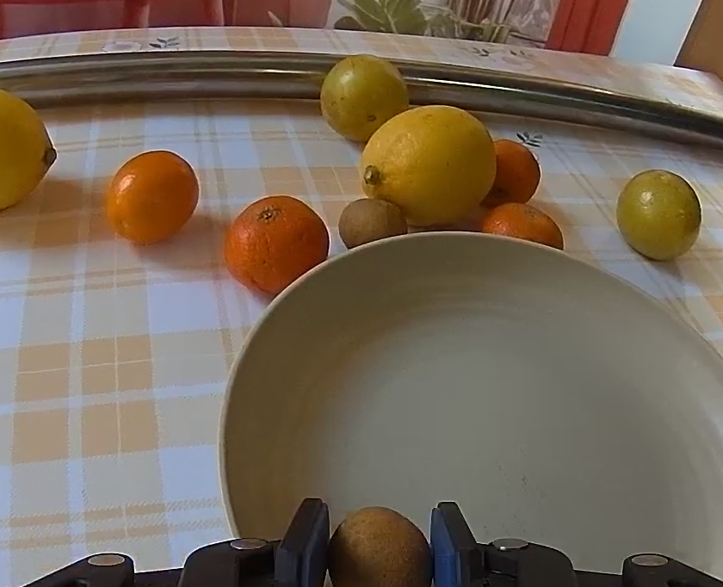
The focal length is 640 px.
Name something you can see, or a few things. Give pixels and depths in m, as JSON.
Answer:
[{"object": "cream round ceramic bowl", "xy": [559, 331], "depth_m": 0.253}, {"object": "brown kiwi", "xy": [380, 559], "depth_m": 0.125}]

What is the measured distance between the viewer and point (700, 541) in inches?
7.53

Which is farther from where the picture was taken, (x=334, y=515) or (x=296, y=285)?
(x=296, y=285)

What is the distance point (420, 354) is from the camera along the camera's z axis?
0.233 metres

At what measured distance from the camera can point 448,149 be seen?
265 millimetres

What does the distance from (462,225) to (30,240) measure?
19.2 centimetres

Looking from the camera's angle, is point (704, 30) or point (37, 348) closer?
point (37, 348)

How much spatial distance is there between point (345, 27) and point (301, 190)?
0.541 meters

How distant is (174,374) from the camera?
0.706 ft

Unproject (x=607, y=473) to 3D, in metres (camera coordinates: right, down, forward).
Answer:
(0.087, 0.063, 0.211)

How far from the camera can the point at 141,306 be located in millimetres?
235

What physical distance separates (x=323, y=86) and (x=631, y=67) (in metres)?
0.392

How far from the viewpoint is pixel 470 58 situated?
18.94 inches

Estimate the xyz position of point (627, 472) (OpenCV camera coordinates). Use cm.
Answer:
(9.6, 6.3, 21.2)

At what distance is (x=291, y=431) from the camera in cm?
19.2

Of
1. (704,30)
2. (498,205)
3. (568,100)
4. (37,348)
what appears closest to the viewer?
(37,348)

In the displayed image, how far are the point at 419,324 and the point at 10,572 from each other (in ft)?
0.543

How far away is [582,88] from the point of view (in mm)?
405
